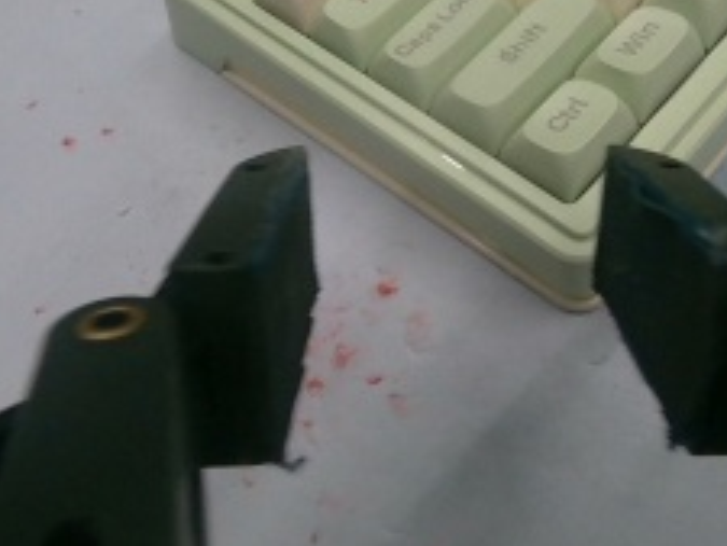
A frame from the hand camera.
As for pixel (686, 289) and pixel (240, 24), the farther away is pixel (240, 24).
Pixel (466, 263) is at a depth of 15.5 cm.
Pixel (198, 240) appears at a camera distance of 8.6 cm.
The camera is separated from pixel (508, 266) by 14.8 cm.
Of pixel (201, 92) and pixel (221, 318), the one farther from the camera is pixel (201, 92).
